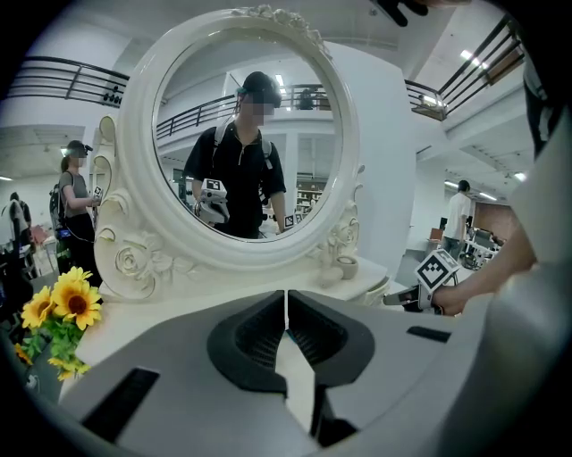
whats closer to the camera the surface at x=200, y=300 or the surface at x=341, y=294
surface at x=200, y=300

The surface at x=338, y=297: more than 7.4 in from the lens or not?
Yes

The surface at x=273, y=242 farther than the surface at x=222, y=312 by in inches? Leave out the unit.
8.7

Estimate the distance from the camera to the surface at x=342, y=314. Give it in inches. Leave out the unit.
2.6

